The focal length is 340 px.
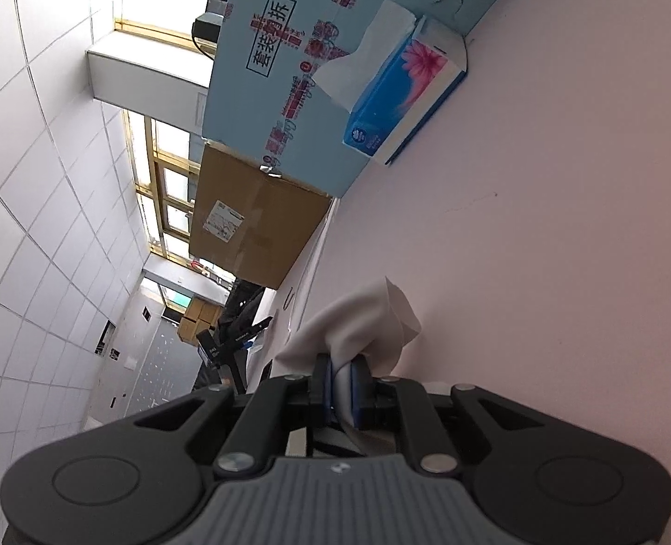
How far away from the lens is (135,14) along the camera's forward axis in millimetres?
1944

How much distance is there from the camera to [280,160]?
57.6 cm

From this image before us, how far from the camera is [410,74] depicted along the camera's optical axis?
0.282m

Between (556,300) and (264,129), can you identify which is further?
(264,129)

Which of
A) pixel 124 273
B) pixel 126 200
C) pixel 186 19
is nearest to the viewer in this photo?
pixel 186 19

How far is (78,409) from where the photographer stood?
3549mm

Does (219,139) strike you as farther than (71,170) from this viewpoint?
No

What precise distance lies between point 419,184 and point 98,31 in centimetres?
294.3

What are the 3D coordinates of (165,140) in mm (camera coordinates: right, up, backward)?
(-1831, 1432, -3218)

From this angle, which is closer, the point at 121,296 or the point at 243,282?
the point at 243,282

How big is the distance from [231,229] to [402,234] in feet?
2.102

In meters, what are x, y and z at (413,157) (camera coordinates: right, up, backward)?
(0.076, 0.113, -0.323)

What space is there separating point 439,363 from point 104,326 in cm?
519.0

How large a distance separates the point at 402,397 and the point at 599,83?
0.158 meters

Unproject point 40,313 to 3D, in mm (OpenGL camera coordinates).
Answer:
(-2798, -367, -2379)

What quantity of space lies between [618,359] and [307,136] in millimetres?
520

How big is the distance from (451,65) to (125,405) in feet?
19.007

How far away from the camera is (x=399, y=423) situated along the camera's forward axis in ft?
0.248

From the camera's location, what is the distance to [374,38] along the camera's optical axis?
341mm

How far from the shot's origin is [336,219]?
0.574 meters

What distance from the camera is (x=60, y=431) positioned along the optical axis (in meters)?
3.000

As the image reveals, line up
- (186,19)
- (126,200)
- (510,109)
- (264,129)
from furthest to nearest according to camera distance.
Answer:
1. (126,200)
2. (186,19)
3. (264,129)
4. (510,109)

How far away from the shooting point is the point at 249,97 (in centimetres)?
47.6
